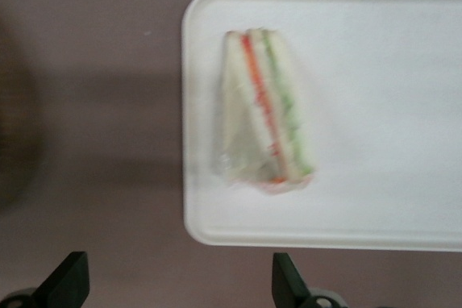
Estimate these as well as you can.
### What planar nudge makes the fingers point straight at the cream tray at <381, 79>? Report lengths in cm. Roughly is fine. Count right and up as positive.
[+18, +10]

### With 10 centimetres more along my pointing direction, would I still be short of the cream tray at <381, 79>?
Yes.

